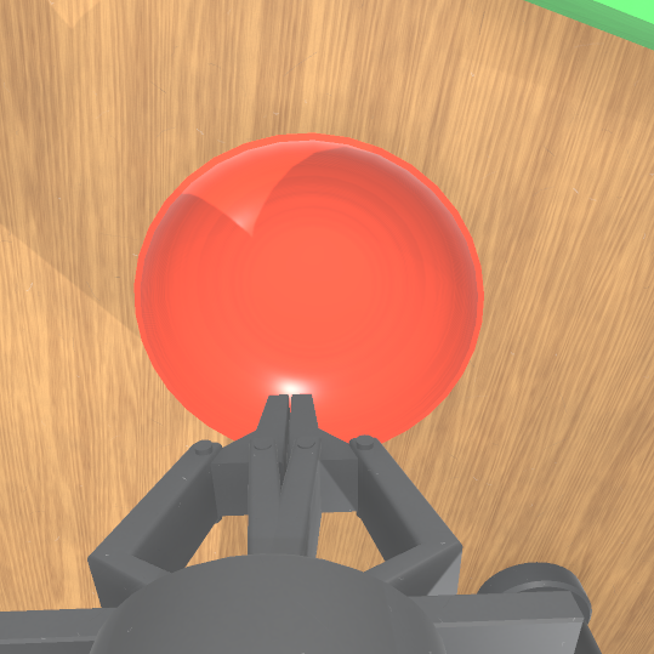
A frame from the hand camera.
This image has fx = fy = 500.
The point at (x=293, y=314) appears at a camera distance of 0.30 meters.
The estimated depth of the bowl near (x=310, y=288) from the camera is 0.30 meters.
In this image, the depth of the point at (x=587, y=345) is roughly 0.32 meters.
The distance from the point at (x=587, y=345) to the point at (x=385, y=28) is 0.22 meters.
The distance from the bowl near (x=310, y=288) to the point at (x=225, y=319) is 0.05 meters.
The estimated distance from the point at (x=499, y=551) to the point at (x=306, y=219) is 0.30 meters.
